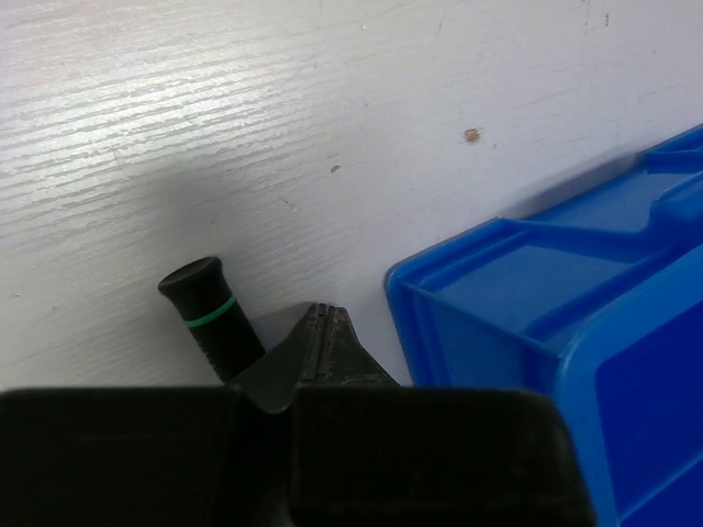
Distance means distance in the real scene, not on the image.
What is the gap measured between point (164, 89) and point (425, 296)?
0.097 metres

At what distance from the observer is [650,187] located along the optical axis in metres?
0.155

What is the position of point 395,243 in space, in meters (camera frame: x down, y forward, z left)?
(-0.009, 0.155, -0.019)

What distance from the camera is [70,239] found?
120mm

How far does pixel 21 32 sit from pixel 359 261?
0.370 feet

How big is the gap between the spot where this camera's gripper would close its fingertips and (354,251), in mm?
24

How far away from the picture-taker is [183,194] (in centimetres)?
12.8

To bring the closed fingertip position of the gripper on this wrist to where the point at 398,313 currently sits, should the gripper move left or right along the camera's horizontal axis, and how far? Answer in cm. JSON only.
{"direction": "right", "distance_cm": 2.5}

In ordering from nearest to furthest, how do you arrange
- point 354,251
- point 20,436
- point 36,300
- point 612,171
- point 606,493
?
point 20,436
point 606,493
point 36,300
point 354,251
point 612,171

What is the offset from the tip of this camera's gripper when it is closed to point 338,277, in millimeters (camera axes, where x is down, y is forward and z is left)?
(-13, 1, -4)

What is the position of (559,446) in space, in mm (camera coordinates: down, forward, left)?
(13, 31, -16)

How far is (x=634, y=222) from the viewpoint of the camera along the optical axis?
0.128m

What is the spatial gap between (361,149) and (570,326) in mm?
86

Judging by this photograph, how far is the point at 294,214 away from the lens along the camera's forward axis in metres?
0.140

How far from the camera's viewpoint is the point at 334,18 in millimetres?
133

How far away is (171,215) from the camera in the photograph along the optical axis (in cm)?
12.8

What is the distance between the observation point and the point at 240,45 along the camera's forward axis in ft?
0.410

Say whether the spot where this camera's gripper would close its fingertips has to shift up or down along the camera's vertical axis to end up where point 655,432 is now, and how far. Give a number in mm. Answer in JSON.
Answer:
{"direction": "down", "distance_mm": 43}

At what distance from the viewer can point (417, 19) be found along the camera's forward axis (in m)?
0.142

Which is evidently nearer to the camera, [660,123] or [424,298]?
[424,298]

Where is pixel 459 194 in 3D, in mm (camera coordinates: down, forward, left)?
(-27, 161, -43)

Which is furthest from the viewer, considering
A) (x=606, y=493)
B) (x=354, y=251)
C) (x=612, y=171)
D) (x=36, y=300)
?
(x=612, y=171)

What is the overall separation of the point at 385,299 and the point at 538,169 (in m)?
0.082

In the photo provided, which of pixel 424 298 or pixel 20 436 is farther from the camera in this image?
pixel 424 298

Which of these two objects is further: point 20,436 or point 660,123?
point 660,123

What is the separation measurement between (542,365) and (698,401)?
0.126 m

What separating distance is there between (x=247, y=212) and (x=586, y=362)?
10.0 cm
